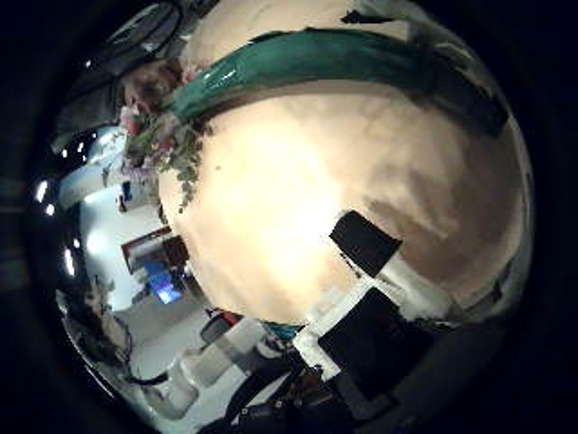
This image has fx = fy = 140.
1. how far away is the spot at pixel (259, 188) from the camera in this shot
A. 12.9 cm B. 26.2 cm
A
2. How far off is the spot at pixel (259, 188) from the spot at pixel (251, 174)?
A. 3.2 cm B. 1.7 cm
B
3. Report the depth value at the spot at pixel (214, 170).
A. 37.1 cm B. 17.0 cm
B
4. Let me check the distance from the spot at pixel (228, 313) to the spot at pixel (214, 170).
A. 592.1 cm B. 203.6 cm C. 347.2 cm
B
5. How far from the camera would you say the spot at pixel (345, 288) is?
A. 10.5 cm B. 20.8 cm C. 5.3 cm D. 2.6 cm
A
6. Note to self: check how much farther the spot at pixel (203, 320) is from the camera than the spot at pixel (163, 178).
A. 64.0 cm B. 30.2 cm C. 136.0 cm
C
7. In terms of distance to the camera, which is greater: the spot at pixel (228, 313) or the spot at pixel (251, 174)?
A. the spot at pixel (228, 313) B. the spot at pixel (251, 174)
A
